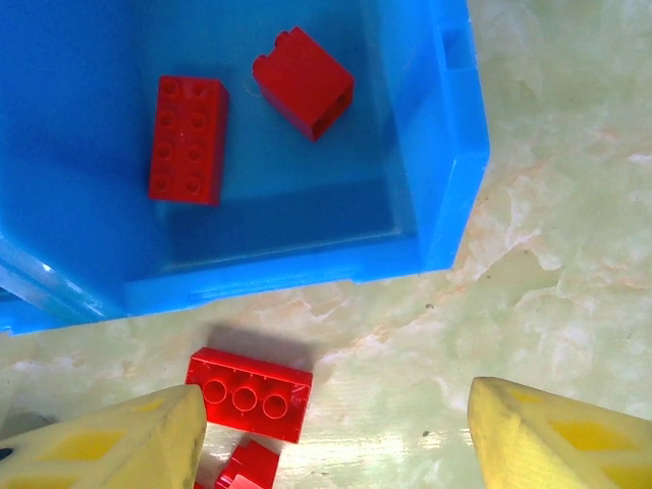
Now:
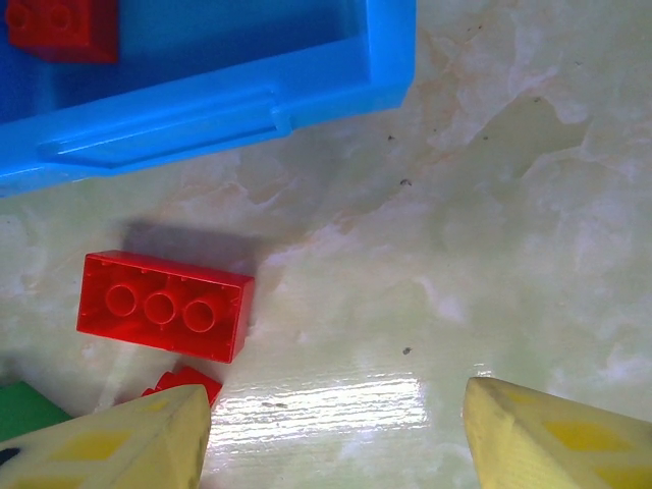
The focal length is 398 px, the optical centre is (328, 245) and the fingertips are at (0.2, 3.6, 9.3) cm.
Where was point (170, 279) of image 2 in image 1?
[254, 377]
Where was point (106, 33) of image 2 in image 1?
[216, 190]
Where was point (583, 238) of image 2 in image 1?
[557, 354]
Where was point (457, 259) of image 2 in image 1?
[466, 365]
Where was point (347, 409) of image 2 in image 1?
[378, 478]
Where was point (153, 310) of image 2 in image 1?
[239, 400]
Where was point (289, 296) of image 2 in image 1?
[337, 388]
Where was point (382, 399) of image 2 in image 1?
[405, 471]
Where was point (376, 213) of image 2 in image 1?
[406, 328]
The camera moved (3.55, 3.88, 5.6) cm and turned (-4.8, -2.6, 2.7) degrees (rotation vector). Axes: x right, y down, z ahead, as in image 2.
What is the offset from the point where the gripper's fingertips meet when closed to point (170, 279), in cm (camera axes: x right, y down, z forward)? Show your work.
Match in image 1: (254, 377)
Lens distortion: small
With the camera's turn undone = (254, 377) rotated by (4.8, 2.6, -2.7) degrees = (279, 343)
Disparity in x = 279 - 170 = 109 px
Pixels from centre = 279 - 328 = -49 px
Depth = (focal length × move right - pixels from centre × move ahead) / disparity = (398 × 3.55 - (-49) × 5.6) / 109 = (1412.9 - (-274.4)) / 109 = 1687.3 / 109 = 15.5 cm
Right of the camera = (x - centre x) × depth / focal length = (170 - 328) × 15.5 / 398 = -6.2 cm
Down from the camera = (y - centre y) × depth / focal length = (279 - 245) × 15.5 / 398 = 1.3 cm
From the fingertips = (right, down, depth) - fingertips = (-6.2, 1.3, 15.5) - (0.2, 3.6, 9.3) = (-6.4, -2.3, 6.2) cm
Would closing now pinch that exact spot? no
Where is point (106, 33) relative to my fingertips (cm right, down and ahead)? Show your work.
Match in image 1: (216, 190)
Lens distortion: small
With the camera's turn undone = (216, 190) rotated by (4.8, 2.6, -2.7) degrees = (231, 161)
Disparity in y = 161 - 33 = 128 px
Pixels from centre = 161 - 245 = -84 px
Depth = (focal length × move down - pixels from centre × move ahead) / disparity = (398 × 3.88 - (-84) × 5.6) / 128 = (1544.24 - (-470.4)) / 128 = 2014.64 / 128 = 15.7 cm
Right of the camera ≈ -8.9 cm
Down from the camera ≈ -8.5 cm
From the fingertips = (right, down, depth) - fingertips = (-8.9, -8.5, 15.7) - (0.2, 3.6, 9.3) = (-9.1, -12.1, 6.4) cm
Would closing now pinch that exact spot? no
